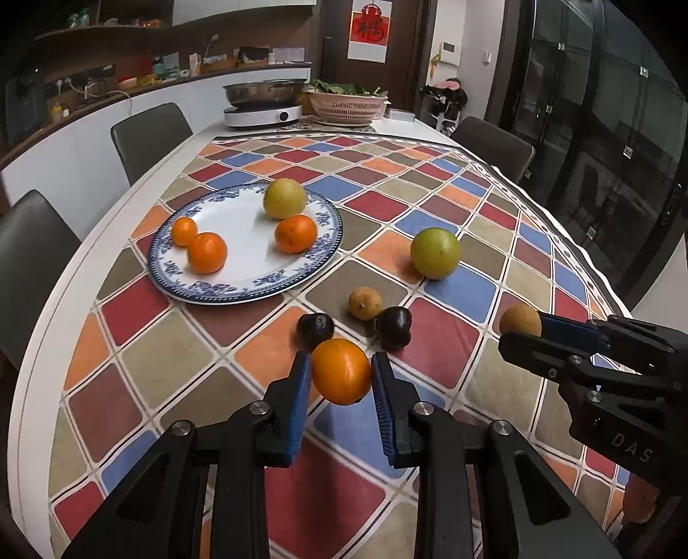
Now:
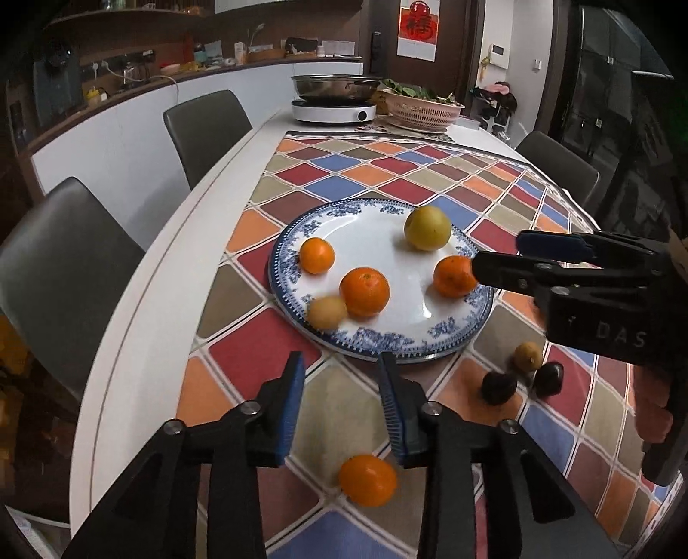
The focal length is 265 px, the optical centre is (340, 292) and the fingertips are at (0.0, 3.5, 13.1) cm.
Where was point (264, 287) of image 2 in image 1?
[147, 260]
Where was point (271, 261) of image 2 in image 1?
[153, 240]
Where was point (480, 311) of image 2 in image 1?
[315, 263]
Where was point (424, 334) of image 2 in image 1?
[249, 283]
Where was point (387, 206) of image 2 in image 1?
[263, 188]
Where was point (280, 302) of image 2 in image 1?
[148, 267]
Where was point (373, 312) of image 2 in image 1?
[211, 269]
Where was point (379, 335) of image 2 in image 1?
[209, 286]
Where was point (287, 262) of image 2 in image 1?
[164, 239]
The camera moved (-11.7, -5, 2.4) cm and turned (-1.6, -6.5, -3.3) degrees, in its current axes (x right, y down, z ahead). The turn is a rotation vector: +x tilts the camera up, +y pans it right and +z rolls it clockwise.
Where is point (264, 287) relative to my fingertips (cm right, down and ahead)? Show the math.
Same point in image 1: (147, 260)
Lens distortion: too large to triangulate
Estimated depth ≈ 23.8 cm
Right of the camera ≈ -7.1 cm
Down from the camera ≈ -0.5 cm
Offset = (right, down, depth) - fingertips = (-7.1, -0.5, 23.8) - (0.0, 3.5, 13.1) = (-7.1, -4.0, 10.7) cm
If I closed now, would that point be between the fingertips? no
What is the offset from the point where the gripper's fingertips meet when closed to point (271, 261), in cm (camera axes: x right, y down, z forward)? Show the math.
Same point in image 1: (153, 240)
Lens distortion: too large to triangulate
Estimated depth ≈ 23.9 cm
Right of the camera ≈ -6.5 cm
Down from the camera ≈ -2.9 cm
Offset = (right, down, depth) - fingertips = (-6.5, -2.9, 23.9) - (0.0, 3.5, 13.1) = (-6.5, -6.4, 10.8) cm
If I closed now, would that point be between the fingertips? no
